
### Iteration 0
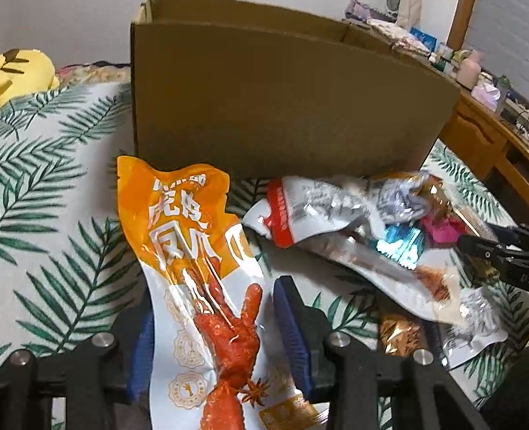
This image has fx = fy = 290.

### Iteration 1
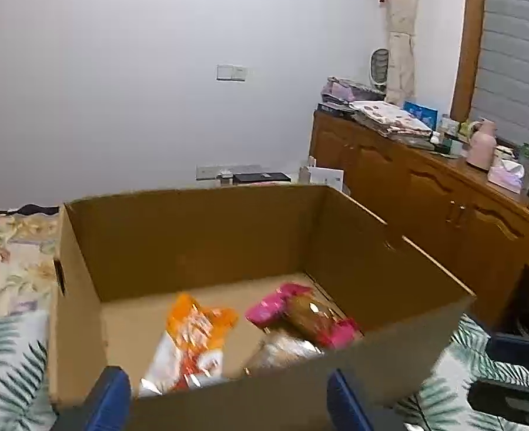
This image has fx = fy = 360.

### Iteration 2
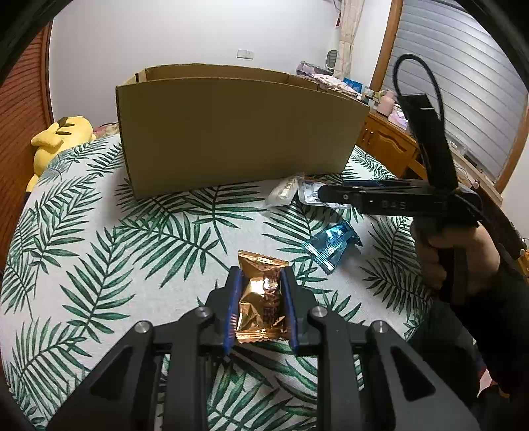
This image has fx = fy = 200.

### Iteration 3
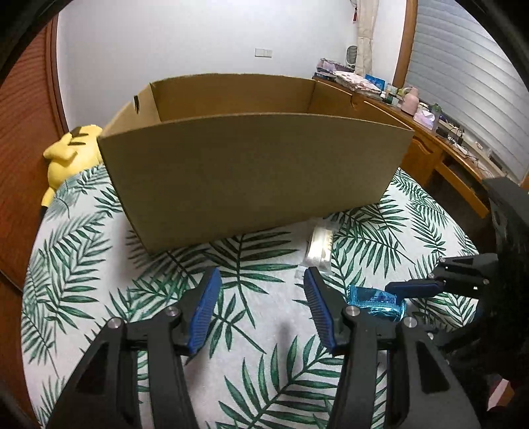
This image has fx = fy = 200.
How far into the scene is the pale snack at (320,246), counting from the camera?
18.6 centimetres.
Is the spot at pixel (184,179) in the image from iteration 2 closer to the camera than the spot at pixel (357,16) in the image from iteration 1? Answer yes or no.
Yes.
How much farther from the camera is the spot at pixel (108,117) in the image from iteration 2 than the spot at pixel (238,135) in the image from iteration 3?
116.6 centimetres.
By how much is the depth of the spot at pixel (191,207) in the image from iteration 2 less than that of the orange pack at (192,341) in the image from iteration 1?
11.6 centimetres.
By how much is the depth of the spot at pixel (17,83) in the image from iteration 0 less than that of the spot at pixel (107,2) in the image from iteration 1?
91.1 centimetres.
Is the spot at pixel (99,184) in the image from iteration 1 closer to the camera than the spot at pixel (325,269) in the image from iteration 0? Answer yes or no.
No.
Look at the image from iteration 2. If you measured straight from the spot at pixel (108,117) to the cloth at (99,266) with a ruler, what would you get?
199.3 centimetres.
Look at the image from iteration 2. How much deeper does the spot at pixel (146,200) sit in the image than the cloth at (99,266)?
6.3 centimetres.
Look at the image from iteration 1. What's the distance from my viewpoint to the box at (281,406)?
19.4 centimetres.
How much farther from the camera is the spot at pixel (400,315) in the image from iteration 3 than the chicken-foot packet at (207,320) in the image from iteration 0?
2.8 centimetres.
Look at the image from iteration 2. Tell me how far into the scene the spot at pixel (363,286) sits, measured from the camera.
16.9 centimetres.
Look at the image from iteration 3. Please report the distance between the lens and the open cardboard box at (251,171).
14.6 centimetres.
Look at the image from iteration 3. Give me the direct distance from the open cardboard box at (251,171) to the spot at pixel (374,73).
219.3 centimetres.
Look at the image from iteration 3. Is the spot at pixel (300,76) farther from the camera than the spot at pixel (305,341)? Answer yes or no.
Yes.
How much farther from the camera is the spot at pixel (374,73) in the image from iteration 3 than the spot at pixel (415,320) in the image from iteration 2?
125.6 centimetres.
